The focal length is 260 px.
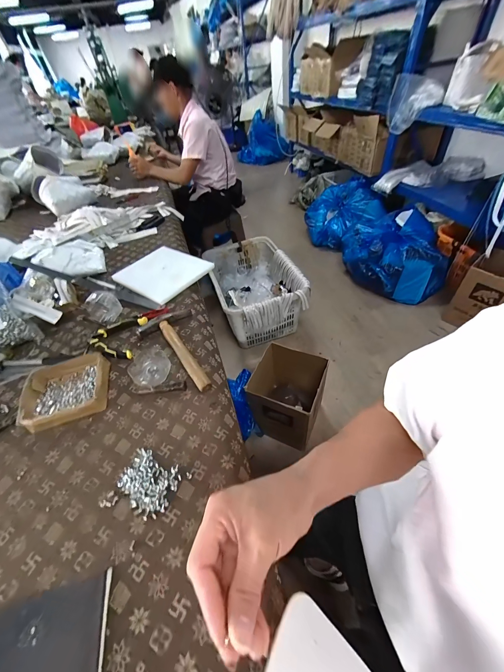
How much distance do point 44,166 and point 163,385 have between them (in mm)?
1389

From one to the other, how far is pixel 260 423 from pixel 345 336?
2.474 ft

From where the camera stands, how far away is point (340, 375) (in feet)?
4.404

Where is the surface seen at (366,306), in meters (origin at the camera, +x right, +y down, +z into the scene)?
(0.713, -0.185, 1.631)

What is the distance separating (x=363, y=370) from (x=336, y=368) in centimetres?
13.3

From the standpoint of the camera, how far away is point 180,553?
0.337 metres

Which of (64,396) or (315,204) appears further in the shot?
(315,204)

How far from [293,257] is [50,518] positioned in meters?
2.162

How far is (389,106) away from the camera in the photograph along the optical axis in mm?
1706

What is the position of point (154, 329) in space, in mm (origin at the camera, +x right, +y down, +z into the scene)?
(-227, -15, 612)

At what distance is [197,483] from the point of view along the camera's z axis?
0.389 meters

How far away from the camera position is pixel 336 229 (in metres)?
2.016

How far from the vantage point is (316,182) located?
250.5cm

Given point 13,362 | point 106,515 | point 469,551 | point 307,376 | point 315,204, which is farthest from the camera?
point 315,204

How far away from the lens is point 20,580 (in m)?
0.334

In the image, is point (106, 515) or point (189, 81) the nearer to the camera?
point (106, 515)

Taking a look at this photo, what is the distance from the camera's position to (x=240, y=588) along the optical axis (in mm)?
203

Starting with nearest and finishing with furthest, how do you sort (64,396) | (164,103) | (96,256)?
(64,396) → (96,256) → (164,103)

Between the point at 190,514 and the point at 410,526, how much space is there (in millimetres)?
291

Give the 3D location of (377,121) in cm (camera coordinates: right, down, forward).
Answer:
(86.3, -148.0, 181.1)

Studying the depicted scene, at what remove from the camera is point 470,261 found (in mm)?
1478

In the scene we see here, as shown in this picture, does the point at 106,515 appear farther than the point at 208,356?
No

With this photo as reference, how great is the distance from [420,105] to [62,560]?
8.156ft
